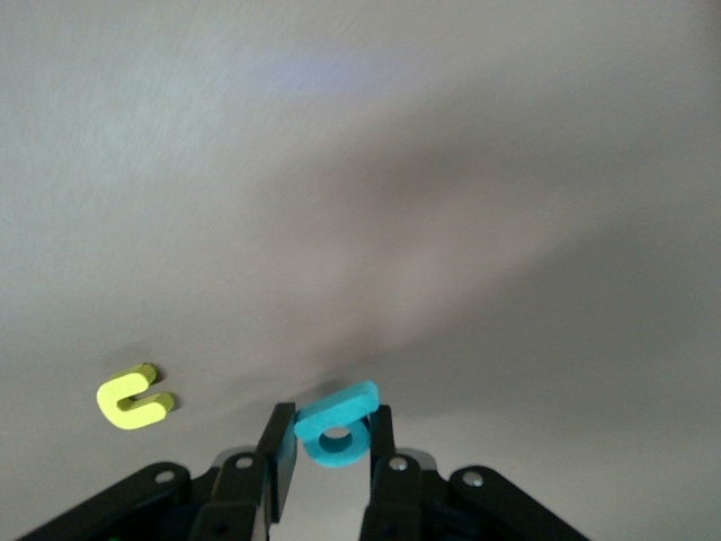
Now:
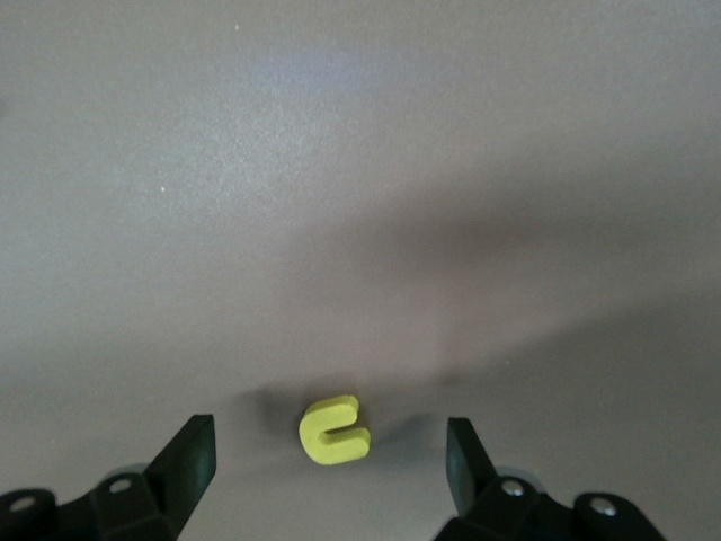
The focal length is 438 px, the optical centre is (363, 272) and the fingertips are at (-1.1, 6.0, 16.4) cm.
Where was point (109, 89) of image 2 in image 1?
out of view
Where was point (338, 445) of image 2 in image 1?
[137, 411]
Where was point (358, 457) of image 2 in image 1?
[156, 421]
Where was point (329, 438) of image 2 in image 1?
[128, 405]
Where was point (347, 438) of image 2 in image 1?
[145, 404]
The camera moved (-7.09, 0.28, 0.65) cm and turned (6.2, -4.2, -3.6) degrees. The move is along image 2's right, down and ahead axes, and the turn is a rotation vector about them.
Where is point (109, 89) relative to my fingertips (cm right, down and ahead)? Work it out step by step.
Match in image 1: out of view, so can't triangulate
Depth by eye: about 15.6 cm
Right of the camera: about -9.2 cm
Down from the camera: about -6.6 cm
Offset = (right, down, depth) - fingertips = (-9.2, -6.6, 15.6) - (-1.1, 6.0, 16.4) = (-8.1, -12.6, -0.8) cm
Would closing now pinch that exact spot? no
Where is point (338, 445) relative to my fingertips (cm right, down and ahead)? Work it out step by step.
Match in image 1: (137, 411)
Lens distortion: small
With the camera's turn undone = (137, 411) rotated by (-6.2, 4.2, 3.6) degrees = (159, 445)
Parallax in x = 159 - 338 = -179 px
Pixels from centre = 159 - 363 = -204 px
Depth = (focal length * move right - pixels from centre * move ahead) / parallax = (438 * (-7.09) - (-204) * 0.65) / (-179) = (-3105.42 - (-132.6)) / (-179) = -2972.82 / (-179) = 16.6 cm
Right of the camera = (x - centre x) * depth / focal length = (338 - 363) * 16.6 / 438 = -0.9 cm
Down from the camera = (y - centre y) * depth / focal length = (445 - 272) * 16.6 / 438 = 6.6 cm
Offset = (right, down, depth) - fingertips = (-0.9, 6.6, 16.6) - (-1.1, 6.0, 16.4) = (0.2, 0.6, 0.2) cm
Would closing now pinch that exact spot? yes
